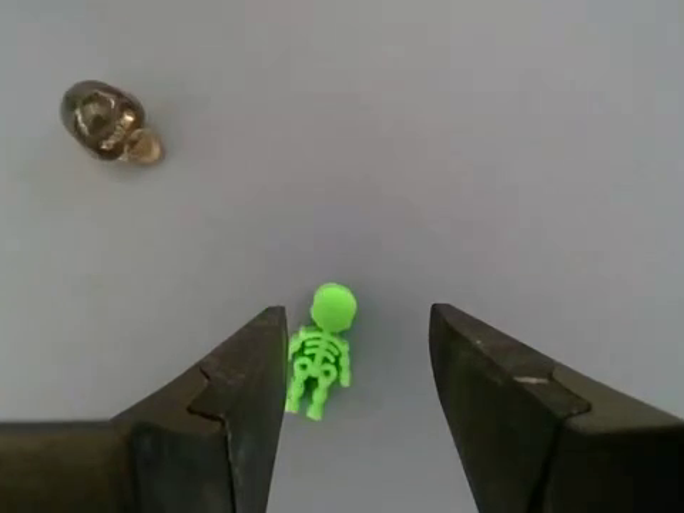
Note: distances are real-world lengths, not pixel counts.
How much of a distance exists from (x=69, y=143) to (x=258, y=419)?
3.78 inches

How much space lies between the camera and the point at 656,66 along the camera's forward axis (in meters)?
0.138

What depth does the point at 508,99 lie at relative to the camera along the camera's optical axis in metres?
0.134

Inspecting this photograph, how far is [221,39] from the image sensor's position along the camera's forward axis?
0.126 m

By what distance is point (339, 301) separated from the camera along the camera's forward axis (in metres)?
0.119

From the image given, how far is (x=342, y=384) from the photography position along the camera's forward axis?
120 millimetres

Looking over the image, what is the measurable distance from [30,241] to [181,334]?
0.048 meters

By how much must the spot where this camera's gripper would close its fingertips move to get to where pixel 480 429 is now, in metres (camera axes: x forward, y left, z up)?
(-0.028, -0.020, -0.012)

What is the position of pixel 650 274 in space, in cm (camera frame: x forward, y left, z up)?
(13.7, -8.8, -0.5)

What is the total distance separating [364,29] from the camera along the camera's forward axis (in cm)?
13.0

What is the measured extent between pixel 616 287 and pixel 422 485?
3.08 inches

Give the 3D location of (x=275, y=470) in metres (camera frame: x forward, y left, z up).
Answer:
(0.126, 0.018, -0.059)

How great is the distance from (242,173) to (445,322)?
68 millimetres

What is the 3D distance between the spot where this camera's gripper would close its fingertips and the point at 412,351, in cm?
2.7

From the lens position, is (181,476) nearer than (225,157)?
Yes

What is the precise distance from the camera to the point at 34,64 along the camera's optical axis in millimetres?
121

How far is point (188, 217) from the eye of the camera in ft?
0.409

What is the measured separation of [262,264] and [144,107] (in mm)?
54

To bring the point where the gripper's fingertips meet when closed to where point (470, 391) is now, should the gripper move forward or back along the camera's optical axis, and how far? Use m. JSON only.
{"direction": "back", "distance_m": 0.026}

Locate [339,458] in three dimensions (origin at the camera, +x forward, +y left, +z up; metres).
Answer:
(0.127, 0.001, -0.055)

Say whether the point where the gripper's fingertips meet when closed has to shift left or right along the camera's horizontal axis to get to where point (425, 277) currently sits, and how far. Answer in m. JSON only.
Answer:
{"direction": "right", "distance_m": 0.020}

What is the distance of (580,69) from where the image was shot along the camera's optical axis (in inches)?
5.36

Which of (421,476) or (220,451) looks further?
(421,476)

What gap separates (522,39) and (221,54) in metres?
0.086

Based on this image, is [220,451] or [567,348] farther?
[567,348]
